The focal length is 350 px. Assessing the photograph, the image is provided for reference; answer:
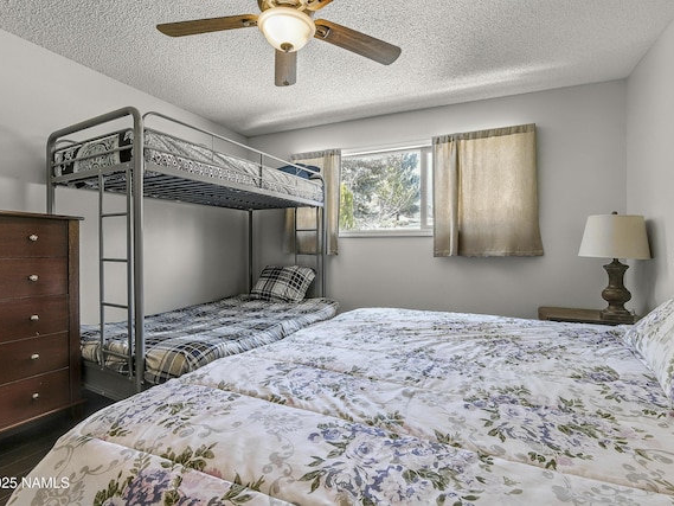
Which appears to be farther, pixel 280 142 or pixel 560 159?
pixel 280 142

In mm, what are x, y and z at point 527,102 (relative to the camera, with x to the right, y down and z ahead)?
(1640, -1290, 2969)

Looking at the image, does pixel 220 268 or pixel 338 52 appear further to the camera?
pixel 220 268

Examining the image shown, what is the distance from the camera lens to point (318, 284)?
376 centimetres

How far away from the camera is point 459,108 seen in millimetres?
3218

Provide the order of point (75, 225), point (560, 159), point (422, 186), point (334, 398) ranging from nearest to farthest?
point (334, 398) → point (75, 225) → point (560, 159) → point (422, 186)

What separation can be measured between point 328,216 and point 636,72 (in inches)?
109

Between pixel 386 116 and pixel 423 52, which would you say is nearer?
pixel 423 52

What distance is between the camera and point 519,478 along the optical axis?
25.5 inches

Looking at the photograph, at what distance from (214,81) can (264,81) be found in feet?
1.29

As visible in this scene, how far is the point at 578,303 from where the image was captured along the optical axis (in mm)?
2845

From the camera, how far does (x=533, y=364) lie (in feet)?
4.16

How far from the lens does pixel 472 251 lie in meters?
3.12

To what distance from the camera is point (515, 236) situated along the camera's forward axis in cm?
296

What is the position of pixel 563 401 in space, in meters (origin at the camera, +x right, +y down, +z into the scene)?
(0.63, 0.41, 0.96)

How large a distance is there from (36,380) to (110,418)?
1.47 meters

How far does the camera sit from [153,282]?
126 inches

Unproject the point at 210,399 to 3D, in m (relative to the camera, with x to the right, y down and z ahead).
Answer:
(-0.36, 0.42, 1.03)

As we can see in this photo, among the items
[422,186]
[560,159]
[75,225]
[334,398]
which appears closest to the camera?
[334,398]

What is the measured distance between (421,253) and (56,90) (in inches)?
122

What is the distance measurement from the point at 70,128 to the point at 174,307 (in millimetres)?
1714

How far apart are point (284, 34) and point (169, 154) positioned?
106 cm

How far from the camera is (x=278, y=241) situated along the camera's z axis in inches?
161
